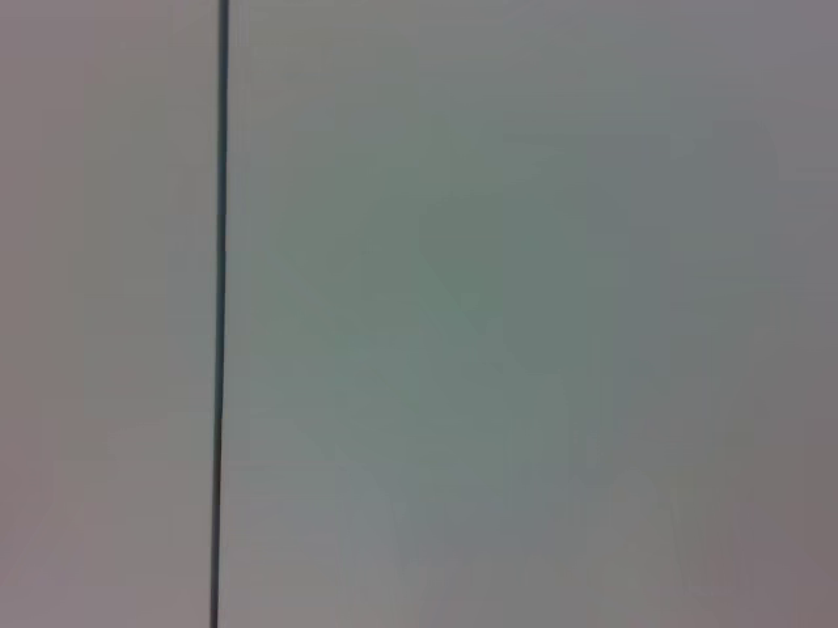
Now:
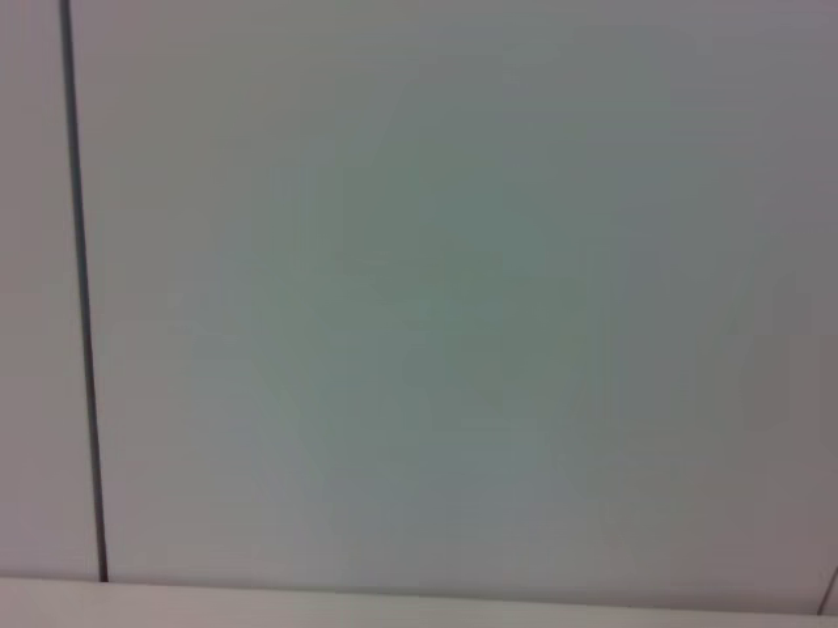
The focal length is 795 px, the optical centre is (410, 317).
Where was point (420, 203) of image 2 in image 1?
[530, 309]
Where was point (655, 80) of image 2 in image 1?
[763, 195]
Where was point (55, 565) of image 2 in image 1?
out of view
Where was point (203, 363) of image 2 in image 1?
[319, 457]
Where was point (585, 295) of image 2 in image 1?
[696, 402]
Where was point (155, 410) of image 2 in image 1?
[271, 501]
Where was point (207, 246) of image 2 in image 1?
[329, 346]
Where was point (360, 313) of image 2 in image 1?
[469, 413]
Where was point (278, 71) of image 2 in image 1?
[402, 189]
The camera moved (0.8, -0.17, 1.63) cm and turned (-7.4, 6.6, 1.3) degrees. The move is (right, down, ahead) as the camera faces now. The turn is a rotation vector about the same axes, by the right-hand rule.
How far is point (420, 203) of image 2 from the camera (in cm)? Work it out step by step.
Match in image 1: (530, 309)
Lens distortion: small
With the camera's turn undone = (530, 309) rotated by (7.4, -6.6, -1.3) degrees = (437, 204)
Parallax in x = 437 - 420 = 17 px
Pixels from centre = 437 - 410 = 27 px
Depth = (focal length * move right - pixels from centre * move ahead) / parallax = (795 * 0.8 - 27 * 1.63) / 17 = (636 - 44.01) / 17 = 591.99 / 17 = 34.8 cm
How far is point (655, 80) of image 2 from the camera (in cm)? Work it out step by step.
Match in image 1: (763, 195)
Lens distortion: small
With the camera's turn undone = (763, 195) rotated by (7.4, -6.6, -1.3) degrees = (663, 88)
Parallax in x = 663 - 655 = 8 px, too small to triangulate
Depth: about 33.9 cm
